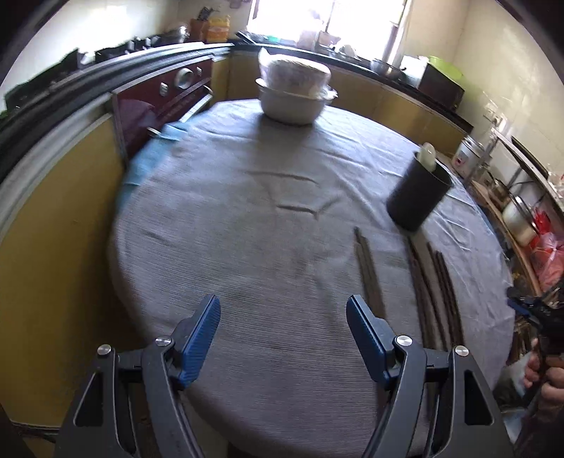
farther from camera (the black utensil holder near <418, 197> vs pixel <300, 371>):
The black utensil holder near <418, 197>.
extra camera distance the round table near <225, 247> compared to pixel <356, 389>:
6.8 centimetres.
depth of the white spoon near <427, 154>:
26.2 centimetres.
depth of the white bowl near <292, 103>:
39.2 centimetres.
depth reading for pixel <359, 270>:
23.7 centimetres.
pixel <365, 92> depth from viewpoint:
95.9 centimetres.
